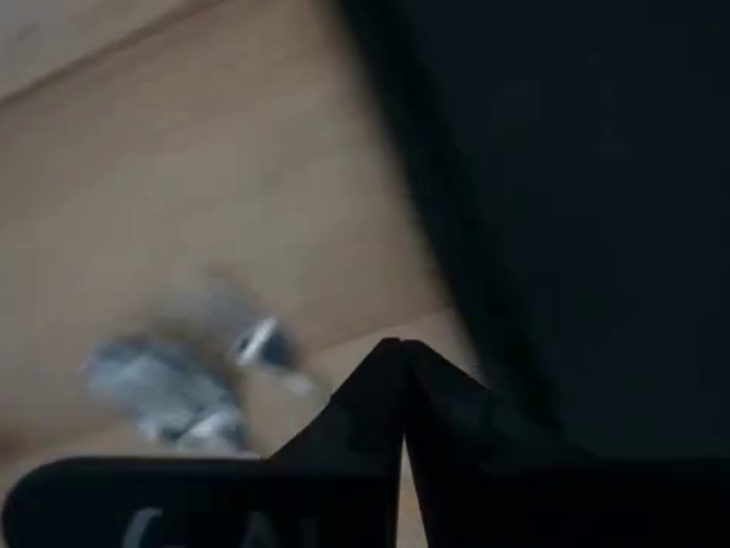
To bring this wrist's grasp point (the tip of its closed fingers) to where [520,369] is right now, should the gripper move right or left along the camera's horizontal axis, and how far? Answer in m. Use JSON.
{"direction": "right", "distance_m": 0.054}

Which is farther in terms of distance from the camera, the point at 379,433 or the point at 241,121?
the point at 241,121

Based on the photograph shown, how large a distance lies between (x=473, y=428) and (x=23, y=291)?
214mm

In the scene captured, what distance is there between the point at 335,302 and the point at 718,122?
154 millimetres

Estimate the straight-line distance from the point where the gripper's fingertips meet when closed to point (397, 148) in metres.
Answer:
0.10

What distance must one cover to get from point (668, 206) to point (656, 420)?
8.7 centimetres

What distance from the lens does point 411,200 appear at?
7.38 inches

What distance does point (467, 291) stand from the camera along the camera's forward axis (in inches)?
7.59

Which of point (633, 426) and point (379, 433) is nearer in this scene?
point (379, 433)

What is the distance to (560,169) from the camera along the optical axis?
182 millimetres

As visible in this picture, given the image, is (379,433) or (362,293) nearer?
(379,433)

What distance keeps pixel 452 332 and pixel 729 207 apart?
111mm

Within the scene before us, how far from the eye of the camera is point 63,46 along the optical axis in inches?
7.34

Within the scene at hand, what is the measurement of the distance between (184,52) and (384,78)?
7.6cm

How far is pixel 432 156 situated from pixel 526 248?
1.99 inches

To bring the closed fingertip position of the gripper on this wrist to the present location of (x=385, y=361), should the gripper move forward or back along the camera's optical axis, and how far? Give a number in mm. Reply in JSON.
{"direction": "back", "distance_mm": 19}

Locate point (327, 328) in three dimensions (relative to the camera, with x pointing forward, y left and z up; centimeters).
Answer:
(20.2, 1.5, -2.2)

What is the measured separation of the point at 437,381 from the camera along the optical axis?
81 mm

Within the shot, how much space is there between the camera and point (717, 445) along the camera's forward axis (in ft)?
0.66

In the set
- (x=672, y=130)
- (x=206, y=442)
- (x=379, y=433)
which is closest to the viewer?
(x=379, y=433)

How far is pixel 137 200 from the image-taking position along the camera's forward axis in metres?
0.20

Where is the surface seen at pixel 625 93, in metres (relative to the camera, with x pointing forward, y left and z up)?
(0.175, -0.093, 0.064)

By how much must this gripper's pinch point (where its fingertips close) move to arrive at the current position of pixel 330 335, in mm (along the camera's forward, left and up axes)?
(93, 23, -5)

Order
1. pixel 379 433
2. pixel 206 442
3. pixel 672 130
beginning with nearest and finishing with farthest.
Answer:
1. pixel 379 433
2. pixel 672 130
3. pixel 206 442

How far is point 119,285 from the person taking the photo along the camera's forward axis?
0.670 feet

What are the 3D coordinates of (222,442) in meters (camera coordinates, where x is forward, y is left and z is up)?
(0.215, 0.063, -0.074)

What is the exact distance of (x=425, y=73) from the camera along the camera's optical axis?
7.03 inches
